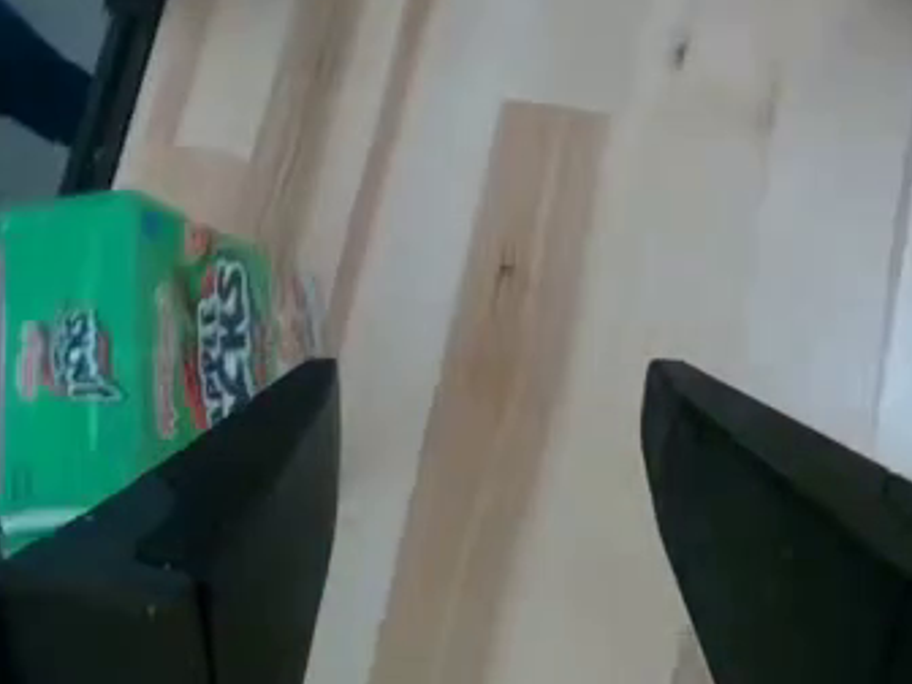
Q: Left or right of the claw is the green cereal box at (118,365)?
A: Left.
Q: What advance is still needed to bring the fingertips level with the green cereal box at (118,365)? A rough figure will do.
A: 7 cm.
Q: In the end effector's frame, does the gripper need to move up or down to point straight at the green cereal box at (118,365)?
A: Down.
